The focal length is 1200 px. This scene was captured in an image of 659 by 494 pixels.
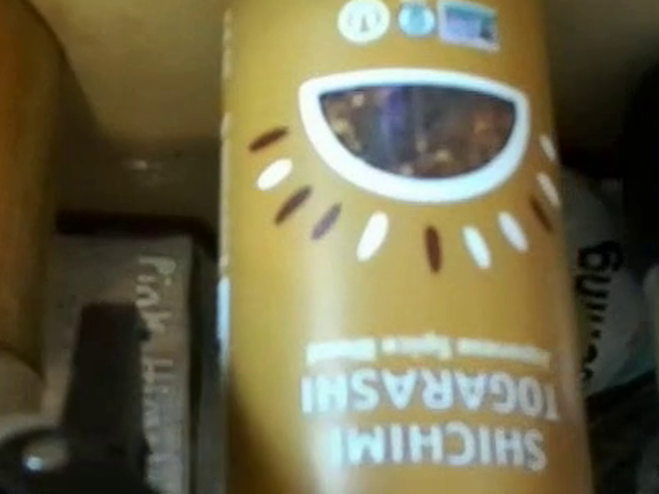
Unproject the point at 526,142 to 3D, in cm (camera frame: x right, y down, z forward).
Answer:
(2.6, -1.4, 16.2)

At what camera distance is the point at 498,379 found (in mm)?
146

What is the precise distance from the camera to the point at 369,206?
15.2 centimetres

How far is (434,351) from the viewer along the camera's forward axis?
5.72 inches

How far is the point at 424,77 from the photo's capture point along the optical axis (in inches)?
6.22

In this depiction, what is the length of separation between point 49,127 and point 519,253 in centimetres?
7.6

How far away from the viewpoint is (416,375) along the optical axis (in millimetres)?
144

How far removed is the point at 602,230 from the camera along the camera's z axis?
0.234m

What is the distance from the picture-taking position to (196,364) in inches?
9.93

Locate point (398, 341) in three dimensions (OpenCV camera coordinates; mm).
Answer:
(8, 11, 145)

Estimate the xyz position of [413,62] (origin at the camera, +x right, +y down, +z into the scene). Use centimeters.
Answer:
(1.1, -2.4, 15.8)

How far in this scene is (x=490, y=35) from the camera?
163 millimetres

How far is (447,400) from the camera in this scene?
143 mm

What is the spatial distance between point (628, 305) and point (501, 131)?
86 millimetres

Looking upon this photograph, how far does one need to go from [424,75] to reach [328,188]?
2.0 centimetres

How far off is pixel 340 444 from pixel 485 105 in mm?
49
